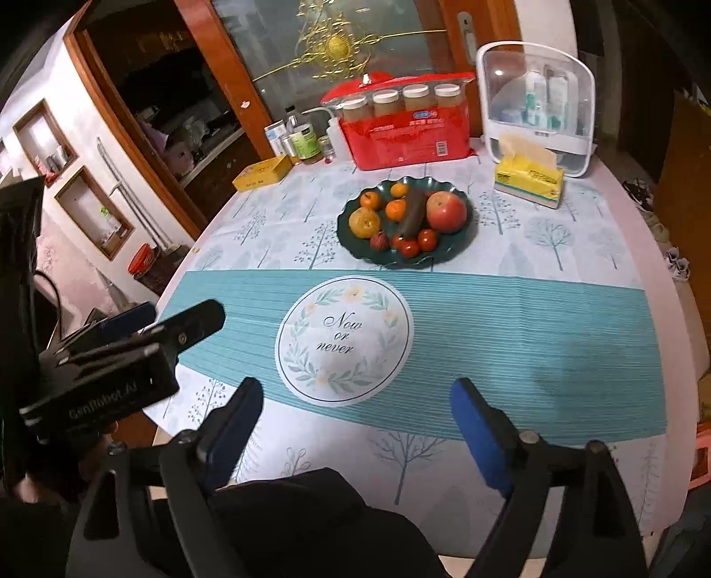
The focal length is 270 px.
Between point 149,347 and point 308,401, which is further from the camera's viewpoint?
point 308,401

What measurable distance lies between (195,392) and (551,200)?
0.719 m

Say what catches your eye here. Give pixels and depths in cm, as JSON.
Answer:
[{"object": "apple", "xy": [447, 212], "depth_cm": 37.6}, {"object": "dark green plate", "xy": [351, 249], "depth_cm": 43.0}]

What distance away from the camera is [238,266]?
54.2cm

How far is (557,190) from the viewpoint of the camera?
1.150ft

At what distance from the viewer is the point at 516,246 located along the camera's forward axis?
14.52 inches

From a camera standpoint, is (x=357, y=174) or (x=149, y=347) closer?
(x=149, y=347)

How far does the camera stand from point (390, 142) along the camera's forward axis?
0.527 meters

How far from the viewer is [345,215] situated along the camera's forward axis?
1.605 ft

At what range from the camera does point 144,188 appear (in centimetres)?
106.1

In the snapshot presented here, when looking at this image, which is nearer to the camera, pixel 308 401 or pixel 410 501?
pixel 410 501

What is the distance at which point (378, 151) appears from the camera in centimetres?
55.3

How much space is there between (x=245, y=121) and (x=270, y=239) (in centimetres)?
55.9

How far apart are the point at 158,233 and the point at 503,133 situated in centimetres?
179.6

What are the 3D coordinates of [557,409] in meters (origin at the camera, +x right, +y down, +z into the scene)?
(0.229, 0.118, 0.231)

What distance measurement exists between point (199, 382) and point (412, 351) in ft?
1.163

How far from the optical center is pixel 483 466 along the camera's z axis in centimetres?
7.8

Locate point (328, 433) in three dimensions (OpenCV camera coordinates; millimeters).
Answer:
(-34, 154, 302)
